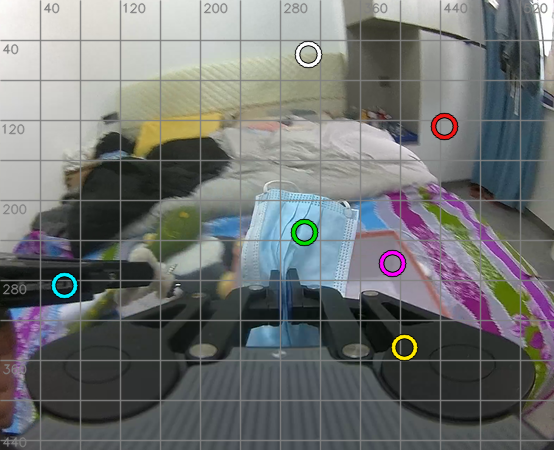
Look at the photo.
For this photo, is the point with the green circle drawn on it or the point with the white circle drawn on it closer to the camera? point with the green circle drawn on it
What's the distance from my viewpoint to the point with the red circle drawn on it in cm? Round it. 158
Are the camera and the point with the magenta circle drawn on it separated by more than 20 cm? yes
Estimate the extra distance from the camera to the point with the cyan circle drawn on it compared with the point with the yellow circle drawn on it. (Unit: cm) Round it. 4
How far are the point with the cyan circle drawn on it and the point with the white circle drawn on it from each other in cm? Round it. 203
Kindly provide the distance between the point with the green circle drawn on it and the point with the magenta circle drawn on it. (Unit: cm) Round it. 39
